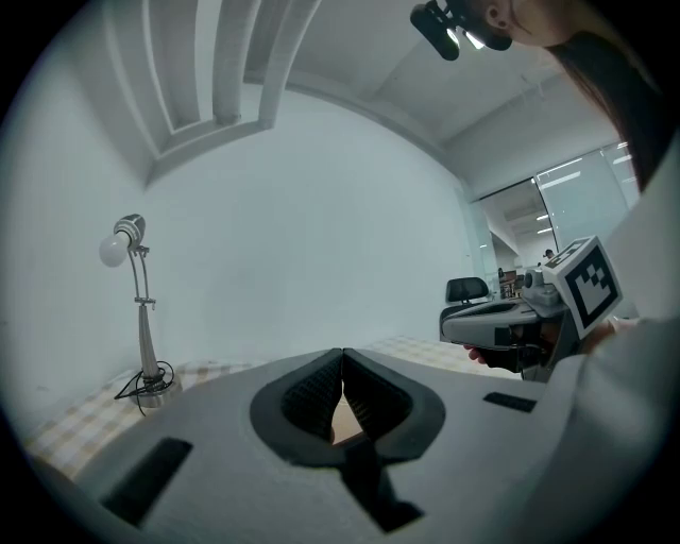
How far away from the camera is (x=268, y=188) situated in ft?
1.99

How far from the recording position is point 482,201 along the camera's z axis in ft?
6.27

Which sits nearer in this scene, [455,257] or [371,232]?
[371,232]

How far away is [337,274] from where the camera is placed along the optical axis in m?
0.69

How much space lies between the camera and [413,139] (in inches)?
63.76

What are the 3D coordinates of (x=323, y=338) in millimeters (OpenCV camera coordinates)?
(-65, 275, 616)

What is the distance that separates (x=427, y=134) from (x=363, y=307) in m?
2.77

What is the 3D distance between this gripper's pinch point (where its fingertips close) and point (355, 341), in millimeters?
626

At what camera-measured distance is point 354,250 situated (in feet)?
2.45

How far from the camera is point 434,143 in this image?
1.92 meters

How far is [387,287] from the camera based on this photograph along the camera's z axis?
80.1 cm

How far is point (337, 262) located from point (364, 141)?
0.93 m

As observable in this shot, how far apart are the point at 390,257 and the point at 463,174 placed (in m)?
2.50

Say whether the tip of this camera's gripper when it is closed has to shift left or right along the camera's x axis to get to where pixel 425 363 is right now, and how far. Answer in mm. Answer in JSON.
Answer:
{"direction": "right", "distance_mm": 272}

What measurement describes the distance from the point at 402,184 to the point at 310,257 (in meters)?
0.88

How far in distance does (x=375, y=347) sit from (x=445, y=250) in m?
0.99

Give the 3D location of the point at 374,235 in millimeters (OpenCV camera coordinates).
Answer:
(183, -185, 817)

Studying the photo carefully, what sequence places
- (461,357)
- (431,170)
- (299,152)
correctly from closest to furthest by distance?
(461,357), (299,152), (431,170)

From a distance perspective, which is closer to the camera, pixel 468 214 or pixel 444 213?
pixel 444 213

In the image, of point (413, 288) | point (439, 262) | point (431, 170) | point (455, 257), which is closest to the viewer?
point (413, 288)

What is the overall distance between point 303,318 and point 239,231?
1.353ft

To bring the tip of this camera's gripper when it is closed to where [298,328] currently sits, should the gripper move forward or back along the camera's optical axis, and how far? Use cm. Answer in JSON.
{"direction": "forward", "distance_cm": 46.9}

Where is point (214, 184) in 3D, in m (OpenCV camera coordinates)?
(-0.511, -0.353, 0.506)

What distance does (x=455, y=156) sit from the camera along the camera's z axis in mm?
1974

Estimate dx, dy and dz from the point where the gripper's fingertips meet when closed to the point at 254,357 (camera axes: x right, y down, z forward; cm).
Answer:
(-31.3, 25.9, 38.3)

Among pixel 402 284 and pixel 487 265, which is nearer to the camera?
pixel 402 284

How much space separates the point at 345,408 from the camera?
28.3 cm
